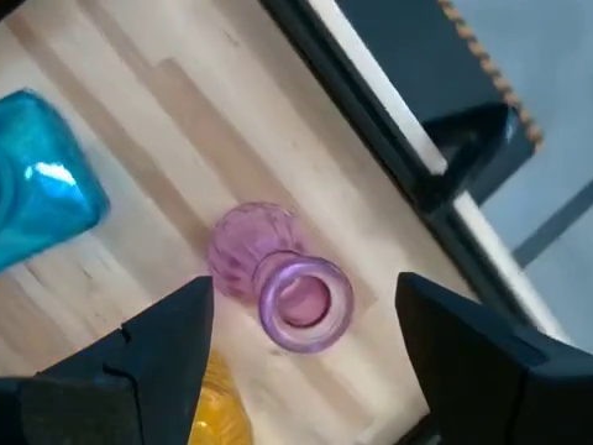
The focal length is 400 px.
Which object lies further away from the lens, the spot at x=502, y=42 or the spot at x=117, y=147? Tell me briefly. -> The spot at x=502, y=42 is more distant.
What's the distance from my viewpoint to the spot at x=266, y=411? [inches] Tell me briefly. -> Somewhere near 11.5 inches.
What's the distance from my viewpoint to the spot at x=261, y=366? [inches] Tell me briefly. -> 11.4 inches.
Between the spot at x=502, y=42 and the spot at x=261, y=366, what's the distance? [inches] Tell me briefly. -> I get 53.5 inches.
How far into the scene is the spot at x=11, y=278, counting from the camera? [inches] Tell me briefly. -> Around 9.7 inches.
